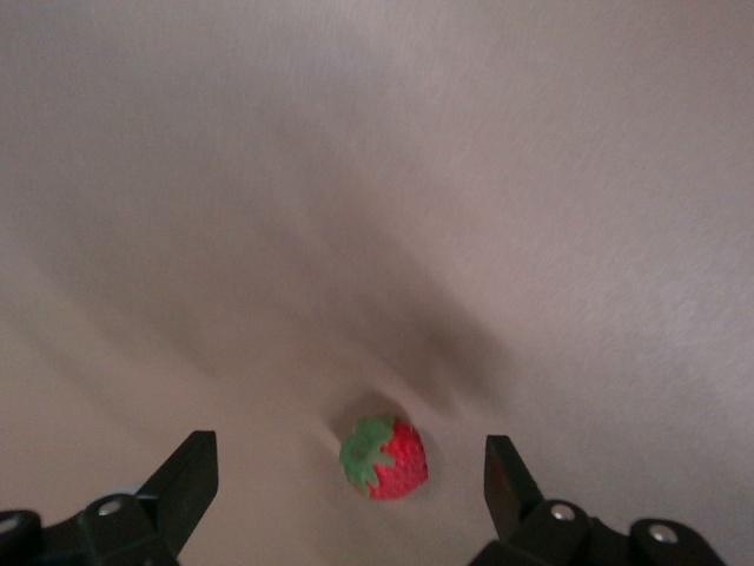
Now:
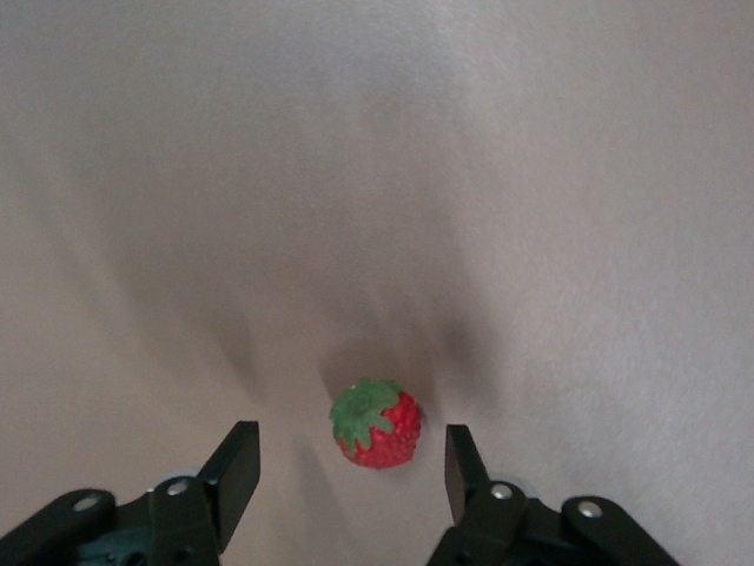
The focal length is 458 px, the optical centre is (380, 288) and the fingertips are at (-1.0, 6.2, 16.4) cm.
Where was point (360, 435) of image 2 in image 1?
[368, 476]
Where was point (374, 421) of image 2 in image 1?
[376, 459]
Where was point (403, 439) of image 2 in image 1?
[408, 466]
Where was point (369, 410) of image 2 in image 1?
[370, 451]
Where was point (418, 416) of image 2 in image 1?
[418, 440]
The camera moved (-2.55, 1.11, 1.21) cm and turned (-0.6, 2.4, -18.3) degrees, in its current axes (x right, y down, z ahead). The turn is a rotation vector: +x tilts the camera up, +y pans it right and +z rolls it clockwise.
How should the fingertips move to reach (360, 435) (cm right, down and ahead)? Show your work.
Same point in image 1: (368, 476)
Lens distortion: small
With the camera's turn undone = (368, 476) rotated by (0.6, -2.4, 18.3) degrees = (291, 455)
Shift in x = 291 - 360 = -69 px
Pixels from centre = 291 - 380 = -89 px
Depth = (focal length * move right - pixels from centre * move ahead) / shift = (458 * (-2.55) - (-89) * 1.21) / (-69) = (-1167.9 - (-107.69)) / (-69) = -1060.21 / (-69) = 15.4 cm
Right of the camera = (x - centre x) * depth / focal length = (360 - 380) * 15.4 / 458 = -0.7 cm
Down from the camera = (y - centre y) * depth / focal length = (435 - 288) * 15.4 / 458 = 4.9 cm
From the fingertips = (right, down, depth) - fingertips = (-0.7, 4.9, 15.4) - (-1.0, 6.2, 16.4) = (0.3, -1.3, -1.0) cm
Would the fingertips close on that exact spot? maybe
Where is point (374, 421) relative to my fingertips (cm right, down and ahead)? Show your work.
Same point in image 1: (376, 459)
Lens distortion: small
With the camera's turn undone = (376, 459) rotated by (0.6, -2.4, 18.3) degrees = (304, 441)
Shift in x = 304 - 374 = -70 px
Pixels from centre = 304 - 380 = -76 px
Depth = (focal length * move right - pixels from centre * move ahead) / shift = (458 * (-2.55) - (-76) * 1.21) / (-70) = (-1167.9 - (-91.96)) / (-70) = -1075.94 / (-70) = 15.4 cm
Right of the camera = (x - centre x) * depth / focal length = (374 - 380) * 15.4 / 458 = -0.2 cm
Down from the camera = (y - centre y) * depth / focal length = (421 - 288) * 15.4 / 458 = 4.5 cm
From the fingertips = (right, down, depth) - fingertips = (-0.2, 4.5, 15.4) - (-1.0, 6.2, 16.4) = (0.8, -1.7, -1.0) cm
Would the fingertips close on that exact spot? maybe
